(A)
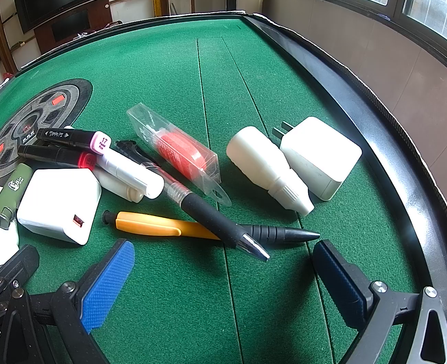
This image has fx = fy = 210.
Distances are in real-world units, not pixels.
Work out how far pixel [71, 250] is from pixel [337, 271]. 15.5 cm
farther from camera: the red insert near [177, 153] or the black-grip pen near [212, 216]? The red insert
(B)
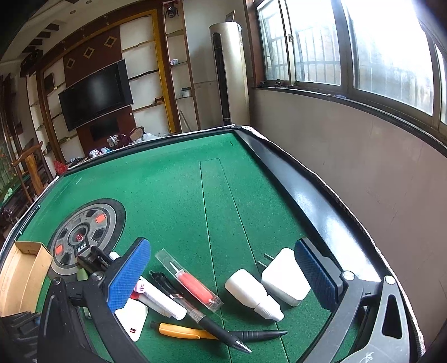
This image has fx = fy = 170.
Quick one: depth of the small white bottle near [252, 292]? 12.7 cm
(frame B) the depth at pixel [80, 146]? 203.8 cm
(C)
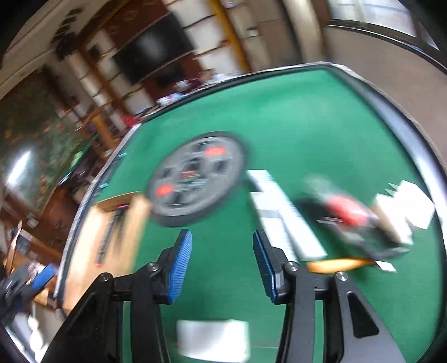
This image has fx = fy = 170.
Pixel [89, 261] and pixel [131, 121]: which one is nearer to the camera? Pixel [89, 261]
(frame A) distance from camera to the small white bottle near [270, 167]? 11.7 cm
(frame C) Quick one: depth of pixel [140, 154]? 48.4 cm
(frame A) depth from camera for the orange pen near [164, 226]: 11.1 cm
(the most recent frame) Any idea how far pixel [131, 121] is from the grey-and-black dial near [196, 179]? 293.7 cm
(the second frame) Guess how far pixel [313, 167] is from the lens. 114.1 cm
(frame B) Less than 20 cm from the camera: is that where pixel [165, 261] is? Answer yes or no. Yes
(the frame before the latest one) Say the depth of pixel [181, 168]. 39.7 cm
